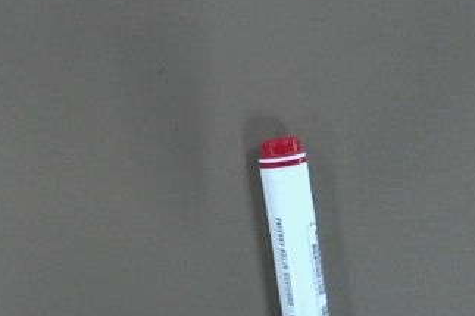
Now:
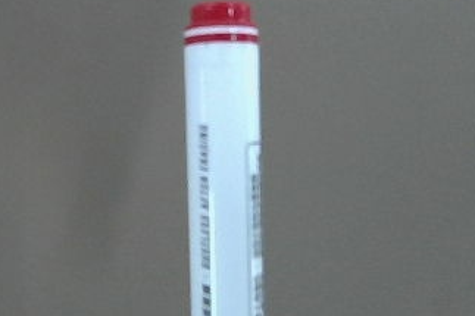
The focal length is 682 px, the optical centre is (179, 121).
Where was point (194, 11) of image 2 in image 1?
moved
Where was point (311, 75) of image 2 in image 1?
out of view
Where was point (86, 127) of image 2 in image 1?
out of view
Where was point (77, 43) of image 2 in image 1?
out of view
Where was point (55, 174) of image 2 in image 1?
out of view
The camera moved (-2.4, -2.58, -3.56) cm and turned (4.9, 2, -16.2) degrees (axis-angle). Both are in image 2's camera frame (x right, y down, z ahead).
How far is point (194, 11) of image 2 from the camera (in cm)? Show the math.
Match in image 1: it moved, so can't triangulate
Estimated depth ≈ 12.4 cm
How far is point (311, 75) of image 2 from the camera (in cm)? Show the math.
Match in image 1: out of view, so can't triangulate
Estimated depth ≈ 26.2 cm
